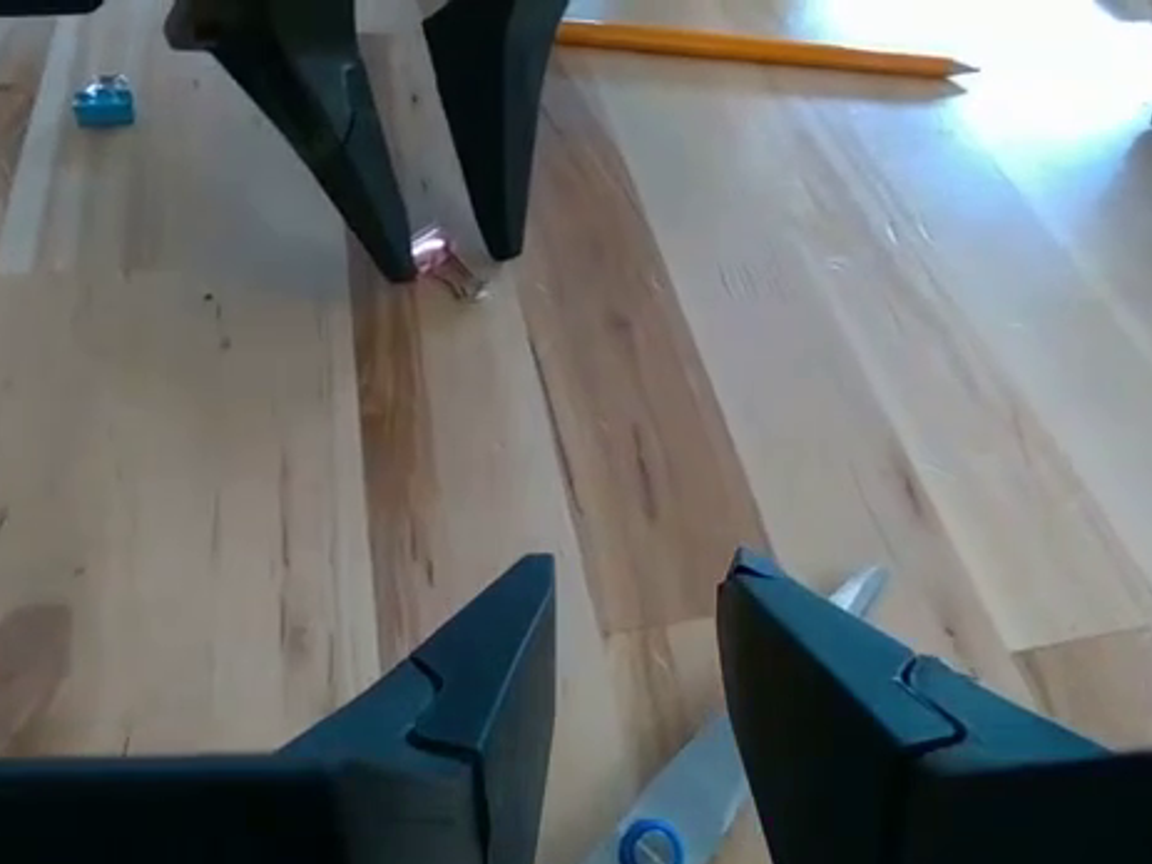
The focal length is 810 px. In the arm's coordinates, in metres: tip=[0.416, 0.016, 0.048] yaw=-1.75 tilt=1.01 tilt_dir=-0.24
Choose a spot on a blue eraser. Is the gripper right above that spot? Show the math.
Blue eraser: pixel (103, 100)
Where the gripper would land: (598, 730)
Offset right in the picture: about -0.146 m
Offset up in the picture: about 0.174 m
Picture right, in the arm's axes = (cos(yaw), sin(yaw)) = (cos(-1.75), sin(-1.75)) = (-0.178, -0.984)
Picture up, in the arm's axes = (-sin(yaw), cos(yaw)) = (0.984, -0.178)
Move = offset right * picture right + offset up * picture up = -0.146 * (-0.178, -0.984) + 0.174 * (0.984, -0.178) = (0.197, 0.113) m
Goal = tip + move = (0.416, 0.016) + (0.197, 0.113) = (0.613, 0.129) m
Distance to move = sqrt(0.197^2 + 0.113^2) = 0.227 m
Lined up (within 0.02 m)? 0.227 >= 0.02, so no
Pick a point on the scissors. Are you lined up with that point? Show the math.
Scissors: pixel (658, 847)
Where the gripper would land: (598, 730)
Offset right in the picture: about 0.009 m
Offset up in the picture: about -0.022 m
Picture right, in the arm's axes = (cos(yaw), sin(yaw)) = (cos(-1.75), sin(-1.75)) = (-0.178, -0.984)
Picture up, in the arm's axes = (-sin(yaw), cos(yaw)) = (0.984, -0.178)
Move = offset right * picture right + offset up * picture up = 0.009 * (-0.178, -0.984) + (-0.022) * (0.984, -0.178) = (-0.023, -0.005) m
Goal = tip + move = (0.416, 0.016) + (-0.023, -0.005) = (0.393, 0.011) m
Distance to move = sqrt((-0.023)^2 + (-0.005)^2) = 0.024 m
Lined up (within 0.02 m)? 0.024 >= 0.02, so no
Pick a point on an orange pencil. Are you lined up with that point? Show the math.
Orange pencil: pixel (829, 53)
Where the gripper would land: (598, 730)
Offset right in the picture: about 0.091 m
Offset up in the picture: about 0.256 m
Picture right, in the arm's axes = (cos(yaw), sin(yaw)) = (cos(-1.75), sin(-1.75)) = (-0.178, -0.984)
Picture up, in the arm's axes = (-sin(yaw), cos(yaw)) = (0.984, -0.178)
Move = offset right * picture right + offset up * picture up = 0.091 * (-0.178, -0.984) + 0.256 * (0.984, -0.178) = (0.236, -0.135) m
Goal = tip + move = (0.416, 0.016) + (0.236, -0.135) = (0.652, -0.119) m
Distance to move = sqrt(0.236^2 + (-0.135)^2) = 0.272 m
Lined up (within 0.02 m)? 0.272 >= 0.02, so no
